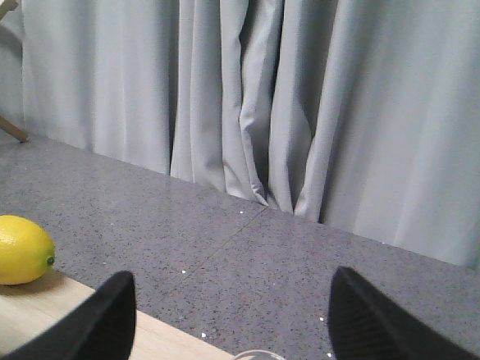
1. Looking down from my wrist, is the yellow lemon off to my left? Return a boolean.
true
2. How far away along the pointing direction is the yellow lemon from the gripper fingertips (cm)? A rough figure will do. Just the number.
22
